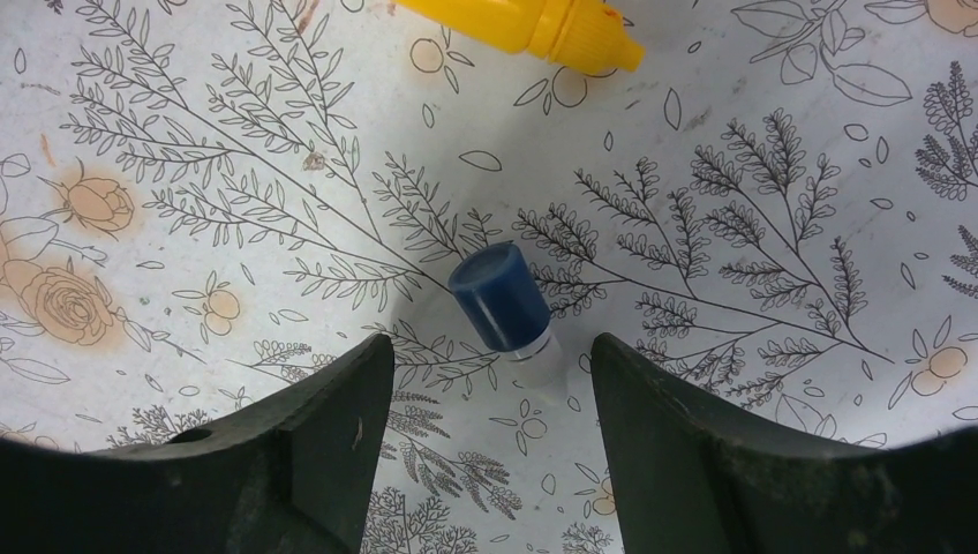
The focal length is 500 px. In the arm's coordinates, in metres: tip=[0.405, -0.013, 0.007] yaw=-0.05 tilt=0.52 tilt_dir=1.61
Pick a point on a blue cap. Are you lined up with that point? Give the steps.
Blue cap: pixel (494, 289)
Spot straight below the gripper: (491, 343)
Error right in the image ≈ 0.002 m
Error up in the image ≈ 0.023 m
Image right, in the arm's axes = (cos(yaw), sin(yaw)) = (cos(-0.05), sin(-0.05)) = (0.999, -0.050)
Image up, in the arm's axes = (-sin(yaw), cos(yaw)) = (0.050, 0.999)
Move = error right * image right + error up * image up = 0.002 * (0.999, -0.050) + 0.023 * (0.050, 0.999) = (0.003, 0.023) m
Goal = tip + move = (0.405, -0.013) + (0.003, 0.023) = (0.408, 0.010) m
Length of the move = sqrt(0.003^2 + 0.023^2) = 0.023 m
Lined up (within 0.02 m)? 0.023 >= 0.02, so no
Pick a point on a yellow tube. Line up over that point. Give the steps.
Yellow tube: pixel (572, 34)
Spot straight below the gripper: (491, 343)
Error right in the image ≈ 0.020 m
Error up in the image ≈ 0.082 m
Image right, in the arm's axes = (cos(yaw), sin(yaw)) = (cos(-0.05), sin(-0.05)) = (0.999, -0.050)
Image up, in the arm's axes = (-sin(yaw), cos(yaw)) = (0.050, 0.999)
Move = error right * image right + error up * image up = 0.020 * (0.999, -0.050) + 0.082 * (0.050, 0.999) = (0.024, 0.081) m
Goal = tip + move = (0.405, -0.013) + (0.024, 0.081) = (0.429, 0.068) m
Length of the move = sqrt(0.024^2 + 0.081^2) = 0.084 m
Lined up before moving (within 0.02 m)? 0.084 >= 0.02, so no
